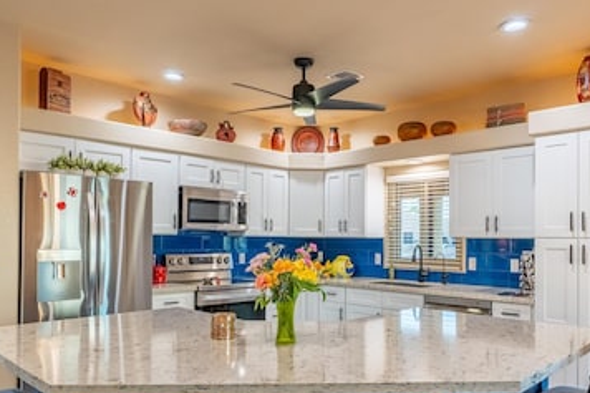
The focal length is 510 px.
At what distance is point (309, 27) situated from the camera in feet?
10.9

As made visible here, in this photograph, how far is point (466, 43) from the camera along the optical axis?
354 centimetres

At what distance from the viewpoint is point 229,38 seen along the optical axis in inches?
140

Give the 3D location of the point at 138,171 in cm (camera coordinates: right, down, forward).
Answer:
(-134, -20, 450)

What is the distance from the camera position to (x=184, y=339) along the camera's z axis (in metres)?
2.15

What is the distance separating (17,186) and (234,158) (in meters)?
2.08

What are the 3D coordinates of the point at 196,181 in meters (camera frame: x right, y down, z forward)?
(-0.92, -0.13, 4.88)

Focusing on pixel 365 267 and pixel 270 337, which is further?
pixel 365 267

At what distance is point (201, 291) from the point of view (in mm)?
4627

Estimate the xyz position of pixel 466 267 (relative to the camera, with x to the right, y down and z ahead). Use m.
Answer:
(1.64, 0.68, 4.68)

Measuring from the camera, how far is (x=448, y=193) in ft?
15.9

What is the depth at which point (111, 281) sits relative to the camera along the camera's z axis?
380 centimetres

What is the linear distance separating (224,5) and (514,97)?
8.76 feet

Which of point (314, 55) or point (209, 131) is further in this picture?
point (209, 131)

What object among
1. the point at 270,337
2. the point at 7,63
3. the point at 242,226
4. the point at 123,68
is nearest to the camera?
the point at 270,337

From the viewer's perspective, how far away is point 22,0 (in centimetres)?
312

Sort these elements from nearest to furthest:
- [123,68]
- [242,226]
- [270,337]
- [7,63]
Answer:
[270,337] → [7,63] → [123,68] → [242,226]

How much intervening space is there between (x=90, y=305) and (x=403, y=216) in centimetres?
311

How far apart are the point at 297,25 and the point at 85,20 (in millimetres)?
1329

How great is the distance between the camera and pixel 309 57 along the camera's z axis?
384cm

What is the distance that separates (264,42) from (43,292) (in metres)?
2.26

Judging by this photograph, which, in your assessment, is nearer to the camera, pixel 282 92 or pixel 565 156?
pixel 565 156

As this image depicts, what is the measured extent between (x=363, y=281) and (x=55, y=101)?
317 centimetres
